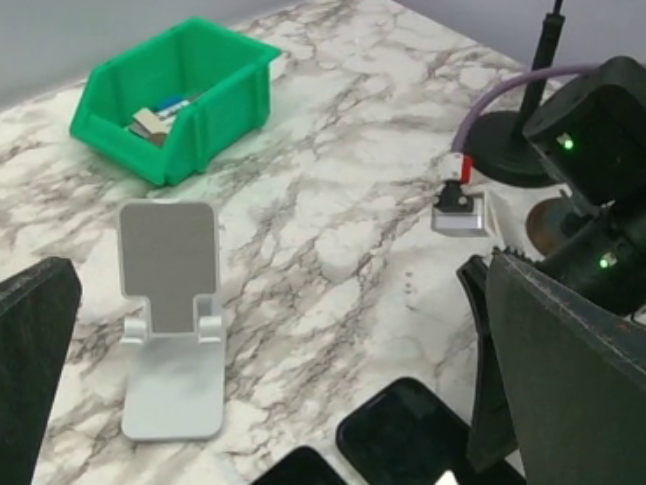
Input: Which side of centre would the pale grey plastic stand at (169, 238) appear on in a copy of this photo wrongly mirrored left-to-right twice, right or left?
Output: left
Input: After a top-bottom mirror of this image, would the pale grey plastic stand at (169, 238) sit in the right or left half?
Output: left
